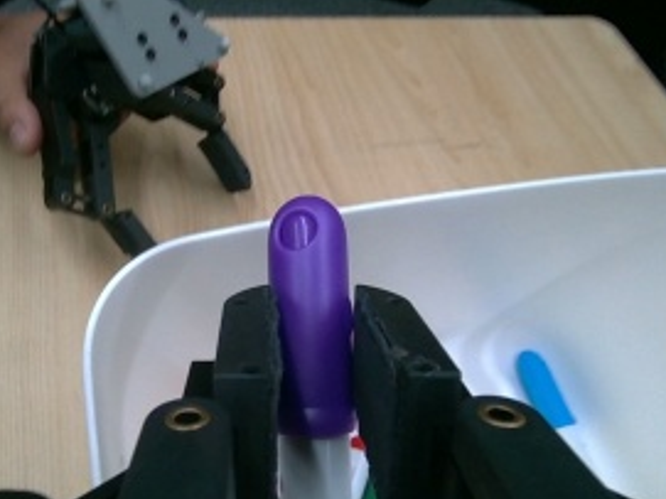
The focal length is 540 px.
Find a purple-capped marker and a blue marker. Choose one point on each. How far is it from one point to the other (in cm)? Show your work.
Purple-capped marker: pixel (308, 232), depth ~ 10.4 cm
Blue marker: pixel (536, 377), depth ~ 30.1 cm
Gap in the image plane ~ 15.5 cm
Depth gap = 30.1 - 10.4 = 19.7 cm
Total distance = sqrt(gap in the image plane**2 + depth gap**2) = sqrt(15.5**2 + 19.7**2) = 25.1 cm
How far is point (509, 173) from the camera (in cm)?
40.8
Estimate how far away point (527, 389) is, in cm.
30.2
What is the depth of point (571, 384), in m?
0.29
